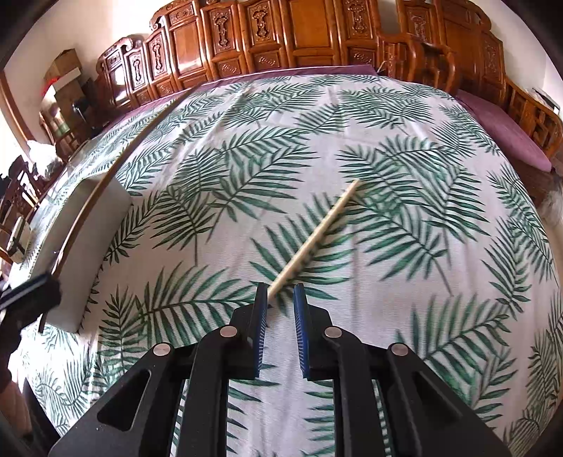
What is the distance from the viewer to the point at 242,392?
0.11 meters

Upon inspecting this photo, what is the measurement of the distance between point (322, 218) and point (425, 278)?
0.317 feet

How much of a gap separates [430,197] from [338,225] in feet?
0.34

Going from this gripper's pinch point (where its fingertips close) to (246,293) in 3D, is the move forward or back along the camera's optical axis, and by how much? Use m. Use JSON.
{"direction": "forward", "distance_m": 0.022}

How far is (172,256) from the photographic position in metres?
0.18

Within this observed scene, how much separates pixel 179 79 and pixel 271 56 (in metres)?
0.59

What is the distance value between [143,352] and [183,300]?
61 millimetres

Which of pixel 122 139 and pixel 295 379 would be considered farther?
pixel 122 139

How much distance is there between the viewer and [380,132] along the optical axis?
0.24m

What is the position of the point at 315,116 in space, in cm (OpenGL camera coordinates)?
(5.1, 17.6, -27.7)

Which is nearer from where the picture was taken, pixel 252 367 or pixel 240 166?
pixel 252 367

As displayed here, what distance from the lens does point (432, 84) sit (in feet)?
1.49

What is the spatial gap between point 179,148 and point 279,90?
0.755 ft

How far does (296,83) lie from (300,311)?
0.46m

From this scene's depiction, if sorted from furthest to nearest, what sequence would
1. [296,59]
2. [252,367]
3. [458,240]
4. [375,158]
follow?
1. [296,59]
2. [375,158]
3. [458,240]
4. [252,367]

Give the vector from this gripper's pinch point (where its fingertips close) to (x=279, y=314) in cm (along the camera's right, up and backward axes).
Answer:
(-0.2, -1.5, -1.0)

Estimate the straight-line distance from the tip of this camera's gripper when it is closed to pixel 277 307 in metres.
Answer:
0.02

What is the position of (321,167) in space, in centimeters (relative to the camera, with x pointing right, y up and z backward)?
(4.2, 7.1, -21.0)

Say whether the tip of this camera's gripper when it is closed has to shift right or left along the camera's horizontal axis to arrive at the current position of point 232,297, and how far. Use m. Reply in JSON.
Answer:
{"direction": "left", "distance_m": 0.036}

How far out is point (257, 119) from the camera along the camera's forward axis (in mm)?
298

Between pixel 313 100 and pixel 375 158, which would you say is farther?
pixel 313 100

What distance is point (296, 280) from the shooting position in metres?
0.15

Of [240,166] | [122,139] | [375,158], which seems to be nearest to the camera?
[375,158]

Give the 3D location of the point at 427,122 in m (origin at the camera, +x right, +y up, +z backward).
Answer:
(0.229, 0.178, -0.244)

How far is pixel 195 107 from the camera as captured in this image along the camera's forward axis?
0.40 meters

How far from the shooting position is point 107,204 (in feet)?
0.65

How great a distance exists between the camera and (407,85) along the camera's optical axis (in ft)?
1.12
